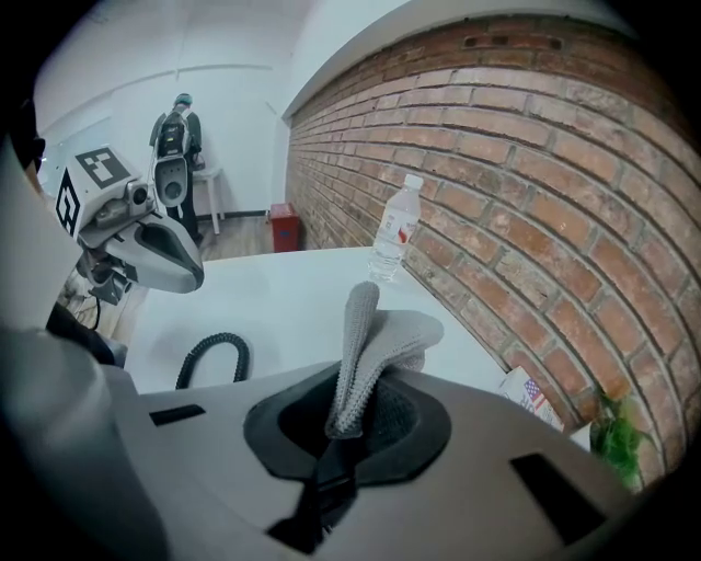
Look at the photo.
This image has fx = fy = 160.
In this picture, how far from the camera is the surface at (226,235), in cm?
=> 179.2
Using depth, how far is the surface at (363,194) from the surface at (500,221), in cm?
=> 46.6
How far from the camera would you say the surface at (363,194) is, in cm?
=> 57.7
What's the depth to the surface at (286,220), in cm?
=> 117.1
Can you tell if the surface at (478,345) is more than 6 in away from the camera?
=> yes
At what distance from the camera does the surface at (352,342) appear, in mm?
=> 99
